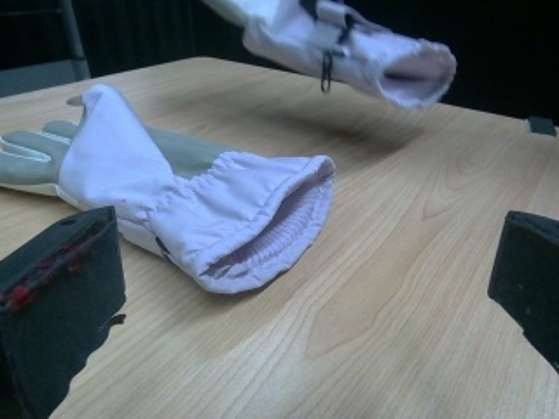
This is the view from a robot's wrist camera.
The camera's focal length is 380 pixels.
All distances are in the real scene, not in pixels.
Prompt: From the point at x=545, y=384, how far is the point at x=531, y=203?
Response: 14.4 cm.

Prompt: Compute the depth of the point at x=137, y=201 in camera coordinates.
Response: 19.4 cm.

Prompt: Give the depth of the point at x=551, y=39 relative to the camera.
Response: 39.6 cm.

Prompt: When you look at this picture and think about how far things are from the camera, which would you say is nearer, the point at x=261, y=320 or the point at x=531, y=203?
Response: The point at x=261, y=320.

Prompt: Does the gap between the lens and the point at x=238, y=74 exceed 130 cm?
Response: Nope.

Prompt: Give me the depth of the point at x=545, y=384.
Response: 14.3 cm.

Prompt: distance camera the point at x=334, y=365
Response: 14.9 cm.

